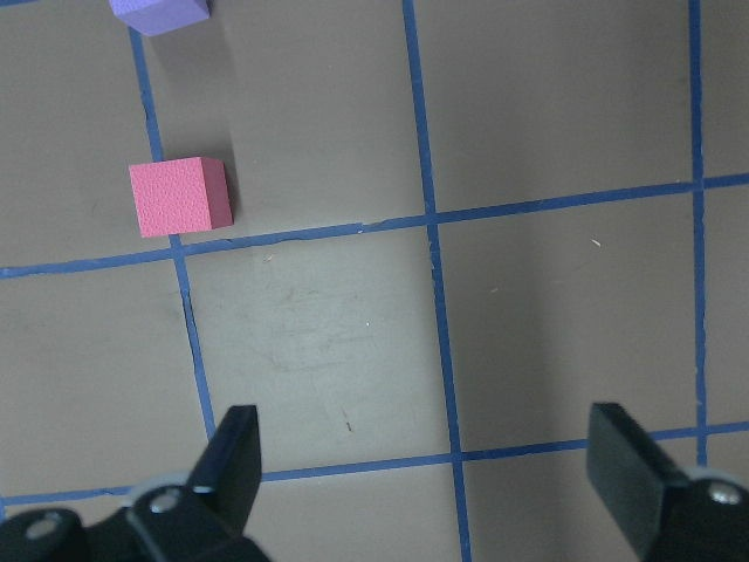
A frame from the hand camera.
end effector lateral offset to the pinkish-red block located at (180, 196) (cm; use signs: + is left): +18.3
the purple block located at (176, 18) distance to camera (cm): 45.4
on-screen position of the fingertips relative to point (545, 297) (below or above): below
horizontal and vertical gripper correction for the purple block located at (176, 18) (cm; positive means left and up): [+19.2, +19.0]
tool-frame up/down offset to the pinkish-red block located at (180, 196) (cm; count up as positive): +4.6
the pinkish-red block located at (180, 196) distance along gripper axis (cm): 29.5
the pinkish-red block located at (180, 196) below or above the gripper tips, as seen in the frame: above
